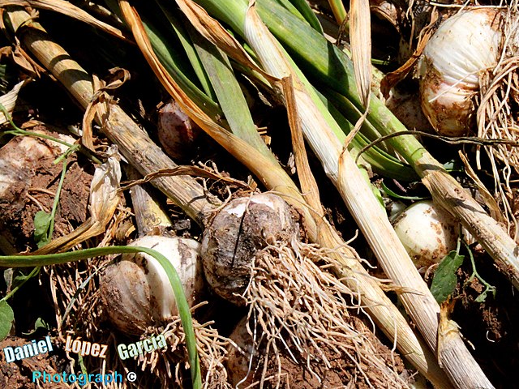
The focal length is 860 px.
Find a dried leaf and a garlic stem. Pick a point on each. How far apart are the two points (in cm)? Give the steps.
Dried leaf: pixel (197, 19), depth ~ 51.4 cm
Garlic stem: pixel (146, 208), depth ~ 51.6 cm
Gap across the image ~ 11.7 cm
Depth gap = 51.6 - 51.4 = 0.2 cm
Straight-line distance = sqrt(gap across the image**2 + depth gap**2) = sqrt(11.7**2 + 0.2**2) = 11.7 cm
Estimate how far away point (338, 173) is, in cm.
49.8
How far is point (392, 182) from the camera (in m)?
0.558
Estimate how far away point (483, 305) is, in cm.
49.5
